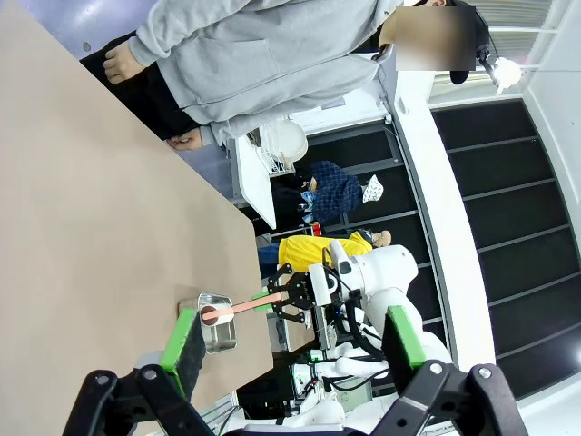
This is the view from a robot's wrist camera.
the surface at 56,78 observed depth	37cm
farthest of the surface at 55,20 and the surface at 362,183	the surface at 362,183
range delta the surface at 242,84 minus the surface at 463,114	-413cm
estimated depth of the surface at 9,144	28cm
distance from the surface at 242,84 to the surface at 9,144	57cm
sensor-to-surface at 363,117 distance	551cm
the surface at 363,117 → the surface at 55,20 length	508cm
